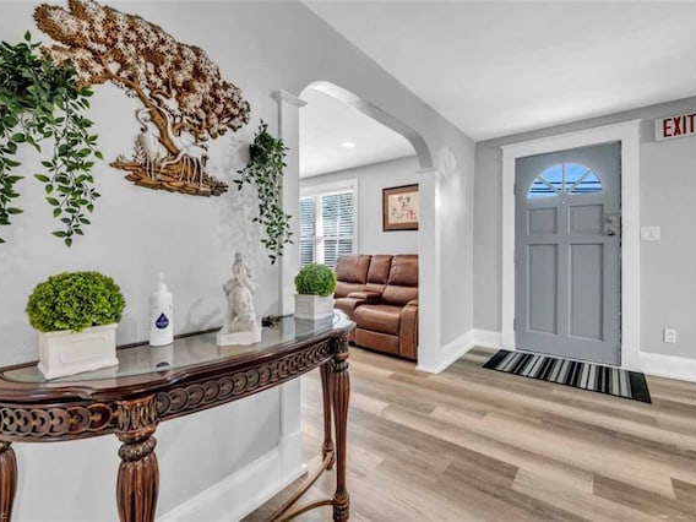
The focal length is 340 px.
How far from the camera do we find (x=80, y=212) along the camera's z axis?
1.06 metres

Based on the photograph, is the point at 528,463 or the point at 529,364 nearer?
the point at 528,463

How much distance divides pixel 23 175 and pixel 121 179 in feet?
0.78

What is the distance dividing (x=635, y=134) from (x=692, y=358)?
194 centimetres

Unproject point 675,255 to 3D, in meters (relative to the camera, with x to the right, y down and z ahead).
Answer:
(2.74, -0.05, 2.80)

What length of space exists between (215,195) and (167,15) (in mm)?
641

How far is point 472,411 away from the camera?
2.34 metres

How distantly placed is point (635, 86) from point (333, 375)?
308 cm

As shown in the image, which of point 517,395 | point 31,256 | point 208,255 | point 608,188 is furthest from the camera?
point 608,188

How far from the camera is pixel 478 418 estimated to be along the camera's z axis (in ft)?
7.34

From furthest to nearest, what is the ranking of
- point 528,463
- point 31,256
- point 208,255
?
1. point 528,463
2. point 208,255
3. point 31,256

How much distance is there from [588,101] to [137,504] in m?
3.67

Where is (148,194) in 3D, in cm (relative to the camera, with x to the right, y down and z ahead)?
(-69, -23, 121)

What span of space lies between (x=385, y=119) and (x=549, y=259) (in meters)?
2.20

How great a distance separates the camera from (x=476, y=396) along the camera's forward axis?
2.57 metres

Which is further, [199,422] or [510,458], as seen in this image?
[510,458]

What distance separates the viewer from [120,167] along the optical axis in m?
1.14

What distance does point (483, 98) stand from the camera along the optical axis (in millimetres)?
2754

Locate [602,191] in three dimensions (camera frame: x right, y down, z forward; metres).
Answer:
(2.32, -0.63, 3.08)

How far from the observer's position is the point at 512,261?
3579 mm

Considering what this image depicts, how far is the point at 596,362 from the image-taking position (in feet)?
10.3

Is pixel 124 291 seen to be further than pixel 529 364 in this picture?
No

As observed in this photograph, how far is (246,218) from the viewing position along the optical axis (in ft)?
4.91
